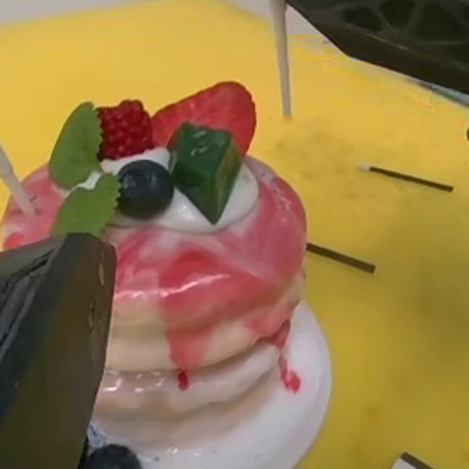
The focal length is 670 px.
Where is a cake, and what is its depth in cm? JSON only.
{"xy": [206, 226], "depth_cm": 16.3}
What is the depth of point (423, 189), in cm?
33.6
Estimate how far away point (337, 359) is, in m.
0.229
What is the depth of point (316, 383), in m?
0.204
